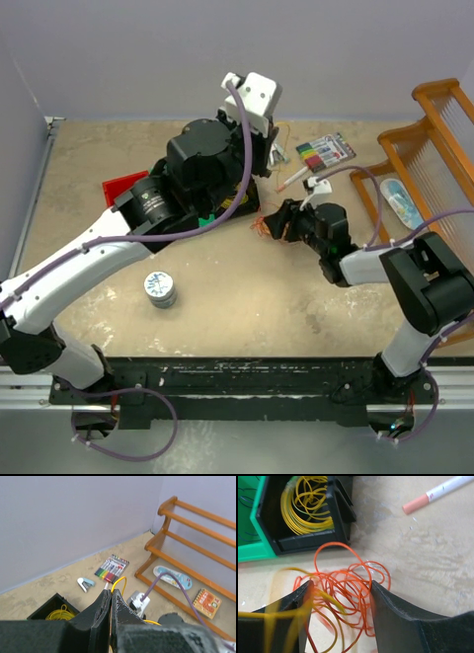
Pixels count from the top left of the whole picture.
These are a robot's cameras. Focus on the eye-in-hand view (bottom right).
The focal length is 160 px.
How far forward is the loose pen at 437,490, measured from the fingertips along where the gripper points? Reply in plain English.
The along-axis distance from the fingertips to the loose pen at 437,490 works out to 111 millimeters.

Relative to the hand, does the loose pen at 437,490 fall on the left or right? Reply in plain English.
In the photo, the loose pen at 437,490 is found to the right of the gripper.

